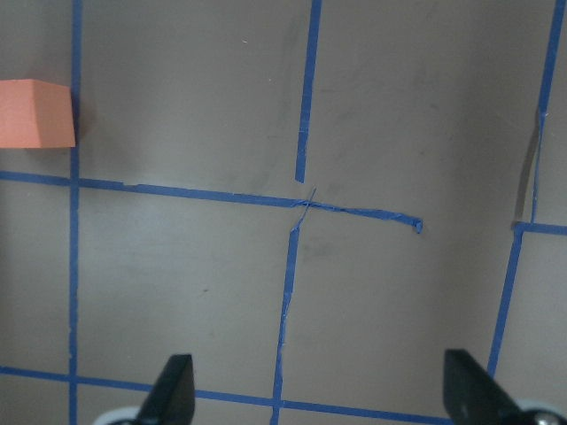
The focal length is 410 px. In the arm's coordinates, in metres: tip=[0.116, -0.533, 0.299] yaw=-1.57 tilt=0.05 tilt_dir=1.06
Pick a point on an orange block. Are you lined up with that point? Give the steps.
Orange block: at (36, 114)
Going straight down, the gripper lands at: (309, 245)
Gap right in the picture ≈ -0.252 m
Gap up in the picture ≈ 0.137 m
Picture right, in the arm's axes = (cos(yaw), sin(yaw)) = (cos(-1.57), sin(-1.57)) = (0.001, -1.000)
Picture up, in the arm's axes = (-sin(yaw), cos(yaw)) = (1.000, 0.001)
Move = gap right * picture right + gap up * picture up = -0.252 * (0.001, -1.000) + 0.137 * (1.000, 0.001) = (0.137, 0.252) m
New position = tip + move = (0.116, -0.533) + (0.137, 0.252) = (0.253, -0.281) m
Distance to move = sqrt(0.137^2 + 0.252^2) = 0.287 m
Lined up (within 0.02 m)? 0.287 >= 0.02, so no
